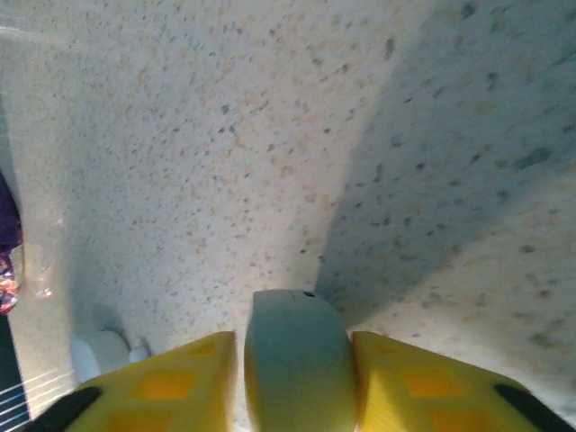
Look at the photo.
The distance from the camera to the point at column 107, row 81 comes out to 0.21 meters.
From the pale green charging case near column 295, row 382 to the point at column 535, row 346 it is 0.06 meters.
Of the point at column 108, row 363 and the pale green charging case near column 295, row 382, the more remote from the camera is the point at column 108, row 363.
